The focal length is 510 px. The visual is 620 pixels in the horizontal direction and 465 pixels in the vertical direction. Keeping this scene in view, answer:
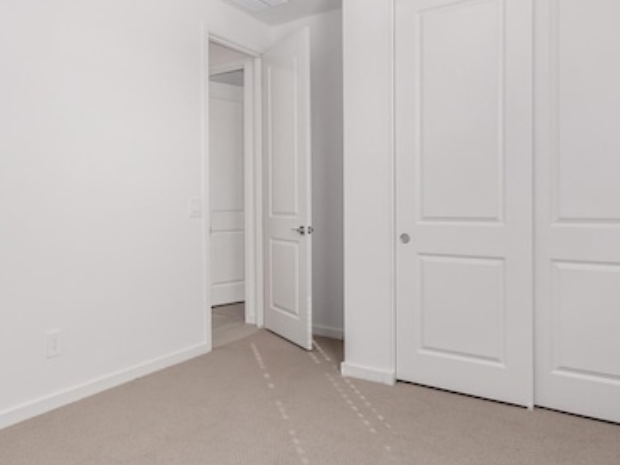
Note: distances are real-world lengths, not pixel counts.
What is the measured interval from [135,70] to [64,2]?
57 centimetres

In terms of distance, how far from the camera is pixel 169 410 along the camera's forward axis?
259 cm

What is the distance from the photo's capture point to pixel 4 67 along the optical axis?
2.26 meters

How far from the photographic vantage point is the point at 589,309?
263cm

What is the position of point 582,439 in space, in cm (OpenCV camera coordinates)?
(119, 91, 245)

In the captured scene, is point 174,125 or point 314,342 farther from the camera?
point 314,342

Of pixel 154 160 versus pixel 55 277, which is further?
pixel 154 160

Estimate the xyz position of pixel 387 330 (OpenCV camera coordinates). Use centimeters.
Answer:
(44, 57, 309)

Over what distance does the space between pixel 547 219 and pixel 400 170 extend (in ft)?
2.59

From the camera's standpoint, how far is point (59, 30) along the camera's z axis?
8.20ft

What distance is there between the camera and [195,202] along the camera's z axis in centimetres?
350

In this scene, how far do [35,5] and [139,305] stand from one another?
5.85 ft

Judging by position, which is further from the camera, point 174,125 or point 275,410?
point 174,125

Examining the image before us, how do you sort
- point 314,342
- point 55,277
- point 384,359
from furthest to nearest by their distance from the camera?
point 314,342, point 384,359, point 55,277

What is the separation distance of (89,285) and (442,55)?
92.8 inches

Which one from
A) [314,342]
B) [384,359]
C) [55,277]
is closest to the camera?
[55,277]

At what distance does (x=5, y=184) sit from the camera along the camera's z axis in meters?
2.30

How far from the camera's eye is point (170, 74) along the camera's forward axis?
127 inches

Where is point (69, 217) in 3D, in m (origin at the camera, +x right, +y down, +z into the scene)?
(-1.31, -0.08, 2.62)

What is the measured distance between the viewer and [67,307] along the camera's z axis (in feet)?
8.66

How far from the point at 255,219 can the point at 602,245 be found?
2.63 m

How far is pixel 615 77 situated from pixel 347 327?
1.92 meters

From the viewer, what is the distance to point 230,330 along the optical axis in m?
4.30
